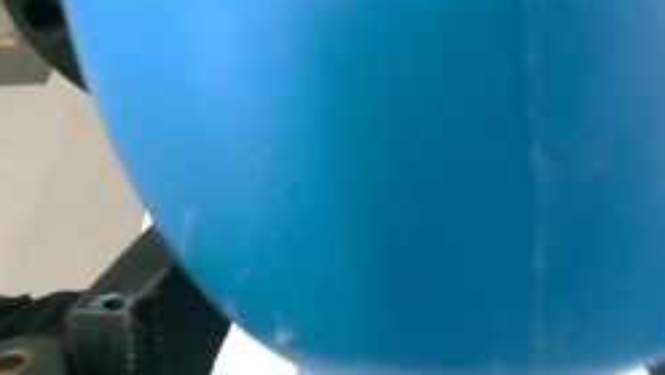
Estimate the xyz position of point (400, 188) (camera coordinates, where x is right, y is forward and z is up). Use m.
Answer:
(0.006, 0.049, 0.000)

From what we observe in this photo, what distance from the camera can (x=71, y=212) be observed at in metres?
1.22

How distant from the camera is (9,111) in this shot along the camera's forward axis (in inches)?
55.49

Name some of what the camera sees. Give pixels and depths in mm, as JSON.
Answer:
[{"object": "bottle", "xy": [443, 124], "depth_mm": 46}]

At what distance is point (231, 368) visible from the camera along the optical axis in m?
0.22

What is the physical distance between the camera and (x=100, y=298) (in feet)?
0.23

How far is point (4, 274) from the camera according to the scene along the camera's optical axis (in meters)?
1.16

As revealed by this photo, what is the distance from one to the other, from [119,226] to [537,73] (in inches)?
48.06

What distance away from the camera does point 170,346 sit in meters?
0.08

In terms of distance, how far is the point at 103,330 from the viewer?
0.07 meters

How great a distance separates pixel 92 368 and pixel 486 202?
50 millimetres

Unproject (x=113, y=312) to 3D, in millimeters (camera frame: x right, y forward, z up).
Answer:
(-25, 69, -15)

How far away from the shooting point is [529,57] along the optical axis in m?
0.04

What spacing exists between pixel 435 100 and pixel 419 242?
13mm
